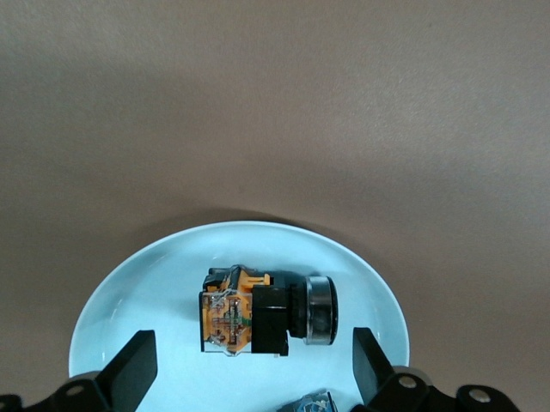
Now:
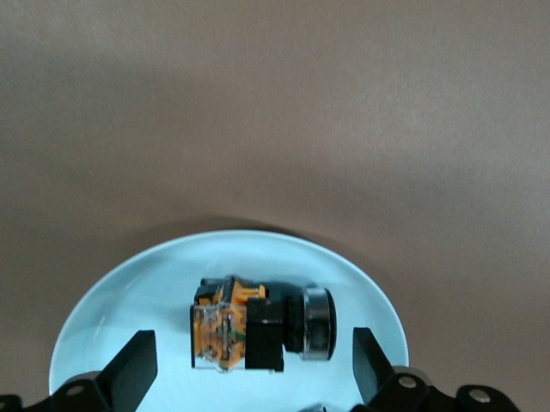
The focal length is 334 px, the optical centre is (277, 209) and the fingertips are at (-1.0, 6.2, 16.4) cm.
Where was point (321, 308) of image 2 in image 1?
[324, 295]
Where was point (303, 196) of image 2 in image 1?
[306, 188]
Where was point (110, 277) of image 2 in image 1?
[121, 269]
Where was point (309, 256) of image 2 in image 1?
[312, 245]
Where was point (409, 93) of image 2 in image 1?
[406, 87]
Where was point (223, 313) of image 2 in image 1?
[230, 299]
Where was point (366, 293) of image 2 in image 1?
[367, 282]
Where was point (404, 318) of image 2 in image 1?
[405, 306]
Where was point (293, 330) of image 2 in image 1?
[297, 316]
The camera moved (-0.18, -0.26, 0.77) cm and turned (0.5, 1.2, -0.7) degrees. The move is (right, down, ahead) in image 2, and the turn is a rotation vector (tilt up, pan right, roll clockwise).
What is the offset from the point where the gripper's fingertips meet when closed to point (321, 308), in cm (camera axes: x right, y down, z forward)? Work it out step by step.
Same point in image 1: (324, 295)
Lens distortion: small
Corrected for the turn = (324, 295) rotated by (-0.5, -1.2, 0.7) degrees = (316, 298)
Shift in y = 298 - 308 = -10 px
Pixels from centre = 298 - 209 = 89 px
Depth = (focal length * move down - pixels from centre * move ahead) / shift = (334 * (-0.26) - 89 * 0.77) / (-10) = (-86.84 - 68.53) / (-10) = -155.37 / (-10) = 15.5 cm
Right of the camera = (x - centre x) * depth / focal length = (321 - 277) * 15.5 / 334 = 2.0 cm
Down from the camera = (y - centre y) * depth / focal length = (308 - 209) * 15.5 / 334 = 4.6 cm
Offset = (right, down, depth) - fingertips = (2.0, 4.6, 15.5) - (-1.0, 6.2, 16.4) = (3.0, -1.6, -0.9) cm
Between the fingers? maybe
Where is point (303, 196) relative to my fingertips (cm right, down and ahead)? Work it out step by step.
Same point in image 1: (306, 188)
Lens distortion: small
Corrected for the turn = (306, 188) rotated by (-0.5, -1.2, 0.7) degrees = (299, 191)
Shift in y = 191 - 196 = -5 px, too small to triangulate
Estimated depth: about 16.7 cm
Right of the camera = (x - centre x) * depth / focal length = (303 - 277) * 16.7 / 334 = 1.3 cm
Down from the camera = (y - centre y) * depth / focal length = (196 - 209) * 16.7 / 334 = -0.7 cm
Offset = (right, down, depth) - fingertips = (1.3, -0.7, 16.7) - (-1.0, 6.2, 16.4) = (2.3, -6.9, 0.3) cm
Between the fingers? no
